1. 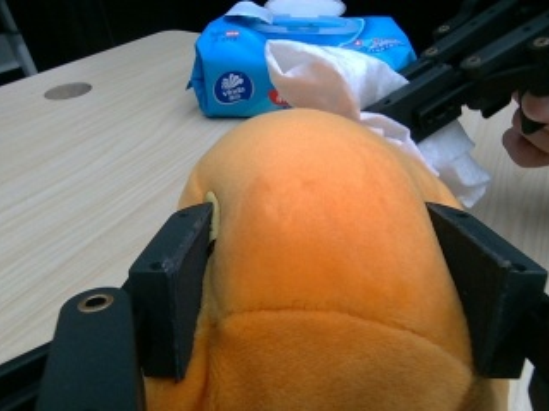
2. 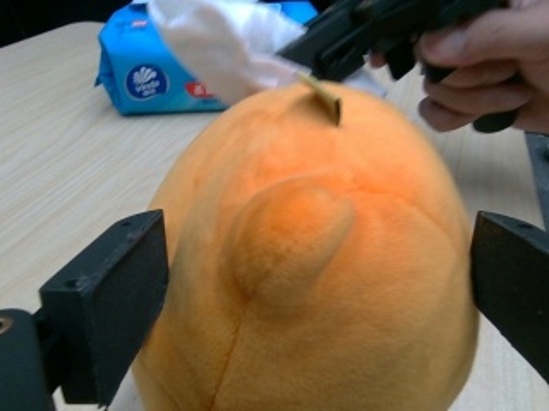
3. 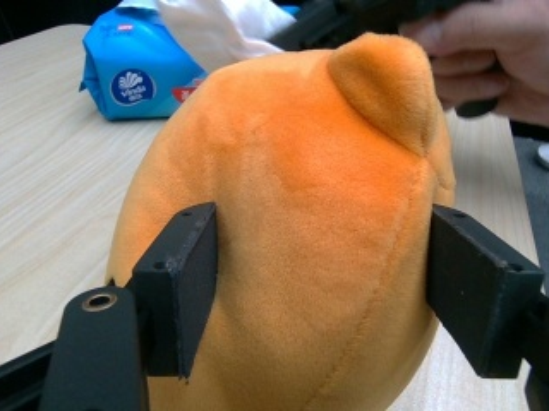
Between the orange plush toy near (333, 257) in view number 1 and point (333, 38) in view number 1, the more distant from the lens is point (333, 38) in view number 1.
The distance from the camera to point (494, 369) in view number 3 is 0.070 m.
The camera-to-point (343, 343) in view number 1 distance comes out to 0.070 m.
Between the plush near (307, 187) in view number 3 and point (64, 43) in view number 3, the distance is 0.523 m.
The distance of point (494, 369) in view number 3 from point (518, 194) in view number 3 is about 0.221 m.
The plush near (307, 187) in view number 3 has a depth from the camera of 0.101 m.
